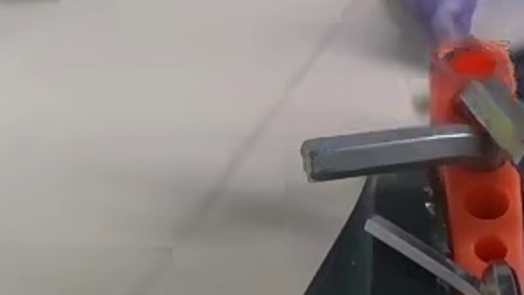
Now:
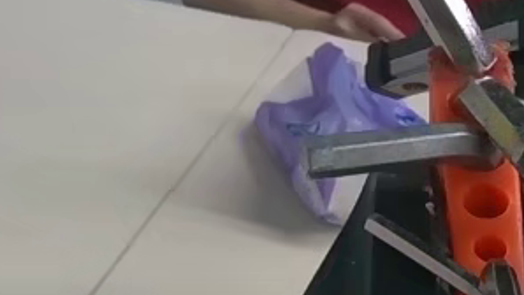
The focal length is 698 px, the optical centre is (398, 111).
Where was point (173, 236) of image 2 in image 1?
[331, 73]
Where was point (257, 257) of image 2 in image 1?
[405, 88]
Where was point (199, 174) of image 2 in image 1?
[348, 27]
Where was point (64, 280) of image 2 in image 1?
[246, 105]
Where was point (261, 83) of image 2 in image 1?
out of view
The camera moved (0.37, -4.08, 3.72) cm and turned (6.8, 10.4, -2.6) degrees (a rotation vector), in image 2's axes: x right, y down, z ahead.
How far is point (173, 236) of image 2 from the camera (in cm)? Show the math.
In image 1: (331, 73)
Lens distortion: small
Corrected for the turn = (331, 73) rotated by (-6.8, -10.4, 2.6) degrees = (199, 150)
Parallax in y = 150 − 236 = -86 px
Pixels from centre = 150 − 111 = 39 px
Depth = (focal length × move down − pixels from centre × move ahead) ÷ parallax = (698 × (-4.08) − 39 × 3.72) ÷ (-86) = (-2847.84 − 145.08) ÷ (-86) = -2992.92 ÷ (-86) = 34.8 cm
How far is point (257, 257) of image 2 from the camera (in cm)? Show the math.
In image 1: (405, 88)
Lens distortion: small
Corrected for the turn = (405, 88) rotated by (-6.8, -10.4, 2.6) degrees = (276, 169)
Parallax in y = 169 − 257 = -88 px
Pixels from centre = 169 − 111 = 58 px
Depth = (focal length × move down − pixels from centre × move ahead) ÷ parallax = (698 × (-4.08) − 58 × 3.72) ÷ (-88) = (-2847.84 − 215.76) ÷ (-88) = -3063.6 ÷ (-88) = 34.8 cm
